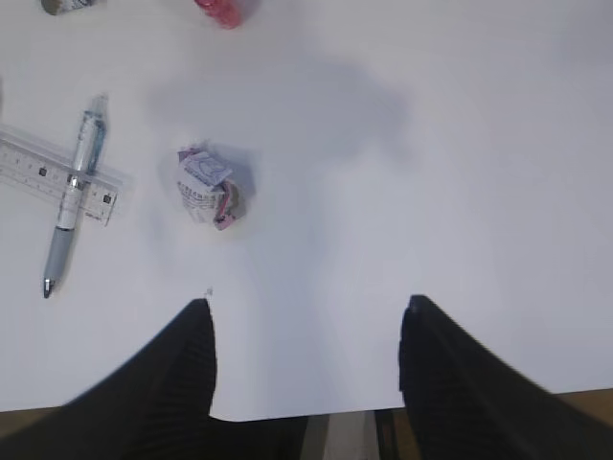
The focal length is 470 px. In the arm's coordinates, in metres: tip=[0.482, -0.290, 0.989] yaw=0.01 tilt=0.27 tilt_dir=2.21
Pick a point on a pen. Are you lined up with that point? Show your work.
Pen: pixel (92, 133)
Where the gripper would land: (346, 189)
Offset right in the image ≈ -0.174 m
Offset up in the image ≈ 0.036 m
Image right, in the arm's axes = (cos(yaw), sin(yaw)) = (cos(0.01), sin(0.01)) = (1.000, 0.010)
Image up, in the arm's axes = (-sin(yaw), cos(yaw)) = (-0.010, 1.000)
Move = offset right · image right + offset up · image up = -0.174 · (1.000, 0.010) + 0.036 · (-0.010, 1.000) = (-0.174, 0.034) m
Goal = tip + move = (0.482, -0.290) + (-0.174, 0.034) = (0.308, -0.256) m
Distance to move = √((-0.174)² + 0.034²) = 0.177 m
Lined up (within 0.02 m)? 0.177 ≥ 0.02, so no
